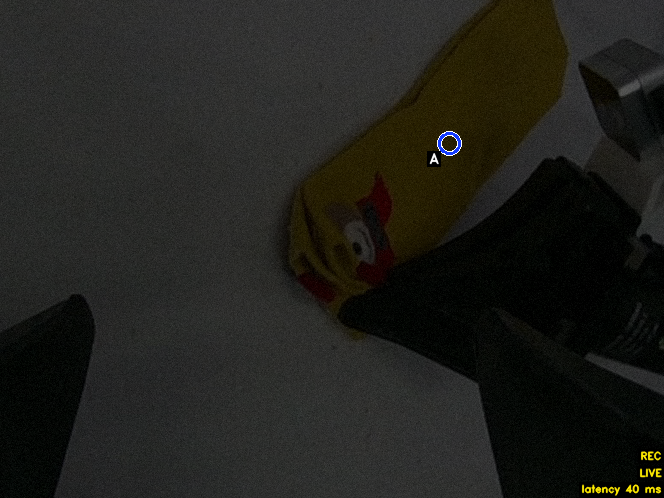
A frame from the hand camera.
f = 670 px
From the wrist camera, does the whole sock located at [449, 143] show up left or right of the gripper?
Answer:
right
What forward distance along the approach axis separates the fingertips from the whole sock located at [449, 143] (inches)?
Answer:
7.6 in
